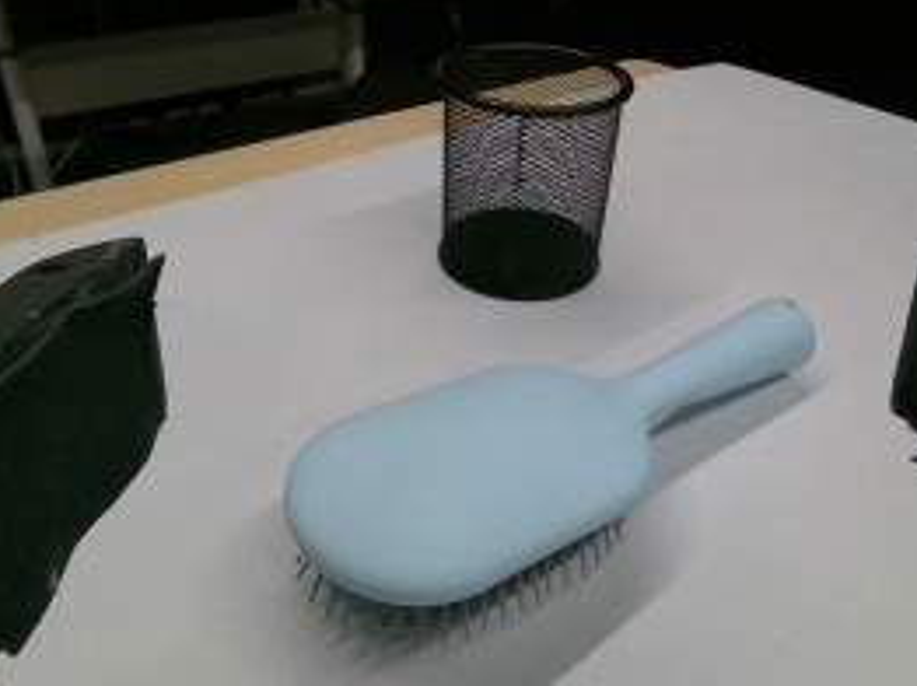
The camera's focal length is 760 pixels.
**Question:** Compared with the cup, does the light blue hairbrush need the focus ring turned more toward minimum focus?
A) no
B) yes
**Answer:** B) yes

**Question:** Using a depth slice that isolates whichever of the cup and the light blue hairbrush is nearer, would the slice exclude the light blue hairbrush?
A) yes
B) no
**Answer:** B) no

